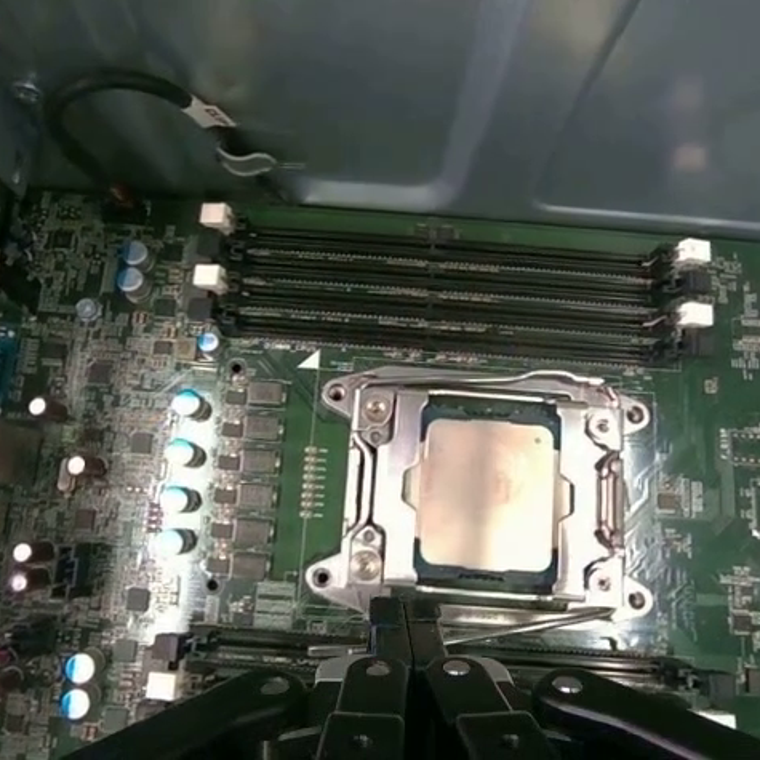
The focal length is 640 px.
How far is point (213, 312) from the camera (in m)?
0.187
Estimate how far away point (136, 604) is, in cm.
18.5
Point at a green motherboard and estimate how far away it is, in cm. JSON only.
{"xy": [751, 474], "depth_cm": 19.7}
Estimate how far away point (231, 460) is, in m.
0.193
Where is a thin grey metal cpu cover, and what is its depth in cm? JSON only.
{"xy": [383, 474], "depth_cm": 18.9}
